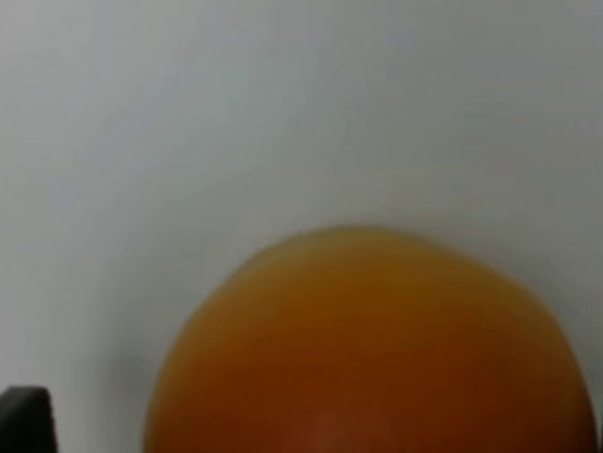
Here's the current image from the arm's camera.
1. Of the spot at pixel column 410, row 409 and the spot at pixel column 485, row 181, which lies nearer to the camera?
spot at pixel column 410, row 409
2. Of the spot at pixel column 297, row 408 and the spot at pixel column 75, row 218, which lies nearer to the camera?
spot at pixel column 297, row 408
3. Of the spot at pixel column 81, row 138 and the spot at pixel column 434, row 422, which lies nearer to the camera?
spot at pixel column 434, row 422
4. Could you tell me how far apart the spot at pixel column 297, row 408 and the spot at pixel column 75, row 218 really are (centimetres)? Number only.
6.2
5. From where this photo was taken, how far away is the spot at pixel column 64, row 200 (centimetres)? Number only.
13.5
6. How far off is the spot at pixel column 410, row 409 from the spot at pixel column 485, row 181 (centimetres)? Number only.
5.2
